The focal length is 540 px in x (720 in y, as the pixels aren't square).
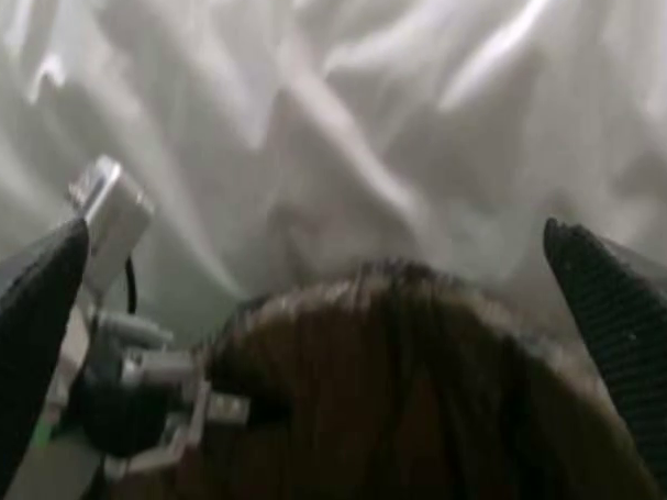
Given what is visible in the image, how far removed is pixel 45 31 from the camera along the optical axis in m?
0.325

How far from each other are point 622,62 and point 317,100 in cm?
15.9

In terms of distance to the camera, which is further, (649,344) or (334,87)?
(334,87)

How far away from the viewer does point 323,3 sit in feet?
0.988

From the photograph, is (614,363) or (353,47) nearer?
(614,363)

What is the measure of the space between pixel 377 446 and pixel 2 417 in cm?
29.9

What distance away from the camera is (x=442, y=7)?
0.292 meters

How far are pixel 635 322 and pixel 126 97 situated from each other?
0.306 metres

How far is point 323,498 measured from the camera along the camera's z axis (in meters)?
0.378

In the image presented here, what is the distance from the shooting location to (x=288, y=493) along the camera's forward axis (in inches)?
14.84

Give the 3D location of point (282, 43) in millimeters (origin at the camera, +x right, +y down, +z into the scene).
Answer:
(-30, -91, 307)

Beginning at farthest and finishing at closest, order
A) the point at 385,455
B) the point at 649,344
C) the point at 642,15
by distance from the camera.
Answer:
the point at 385,455 → the point at 642,15 → the point at 649,344

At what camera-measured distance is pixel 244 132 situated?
32.0 centimetres

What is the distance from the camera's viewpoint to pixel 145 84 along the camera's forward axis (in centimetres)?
32.7

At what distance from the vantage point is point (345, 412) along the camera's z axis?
35.0 cm

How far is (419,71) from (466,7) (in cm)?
3.5

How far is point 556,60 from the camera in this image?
0.946 ft

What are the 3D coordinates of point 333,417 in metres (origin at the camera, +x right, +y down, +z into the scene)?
(-0.001, 0.081, 0.351)

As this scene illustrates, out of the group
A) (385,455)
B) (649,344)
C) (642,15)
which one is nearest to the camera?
(649,344)

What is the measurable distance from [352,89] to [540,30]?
0.325 feet

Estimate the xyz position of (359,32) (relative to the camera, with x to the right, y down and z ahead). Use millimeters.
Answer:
(14, -92, 299)

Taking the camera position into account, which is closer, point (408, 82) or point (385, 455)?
point (408, 82)
